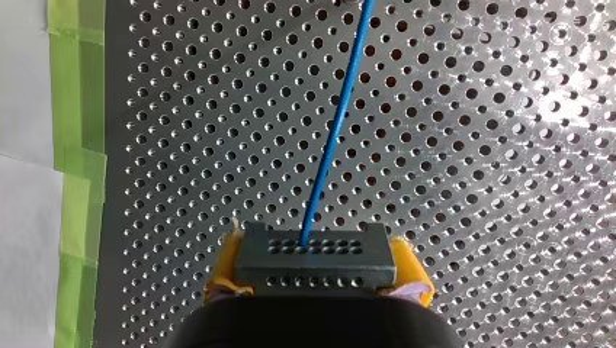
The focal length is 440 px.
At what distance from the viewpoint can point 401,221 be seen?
368mm

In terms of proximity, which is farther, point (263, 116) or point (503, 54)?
point (263, 116)

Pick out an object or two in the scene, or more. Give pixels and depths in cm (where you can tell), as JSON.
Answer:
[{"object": "perforated table", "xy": [480, 145], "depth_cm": 33.7}, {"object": "dark connector", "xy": [315, 251]}]

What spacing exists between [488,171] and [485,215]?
36mm

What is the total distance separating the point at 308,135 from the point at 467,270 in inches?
6.82

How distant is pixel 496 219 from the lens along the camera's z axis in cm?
35.1

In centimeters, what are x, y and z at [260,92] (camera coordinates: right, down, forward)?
(-4.0, -7.6, 35.3)

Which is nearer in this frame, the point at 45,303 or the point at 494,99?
the point at 494,99

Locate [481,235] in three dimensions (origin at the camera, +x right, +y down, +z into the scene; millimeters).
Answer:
(139, 40, 356)

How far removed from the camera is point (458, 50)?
12.65 inches

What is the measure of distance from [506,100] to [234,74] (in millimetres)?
209

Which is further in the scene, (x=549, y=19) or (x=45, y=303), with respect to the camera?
(x=45, y=303)

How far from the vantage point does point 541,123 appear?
0.327 m

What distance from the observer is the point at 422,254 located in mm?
368

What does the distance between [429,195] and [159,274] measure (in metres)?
0.257

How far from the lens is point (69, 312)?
0.442m

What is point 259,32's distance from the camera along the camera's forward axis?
1.113 ft

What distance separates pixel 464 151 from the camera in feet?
1.116
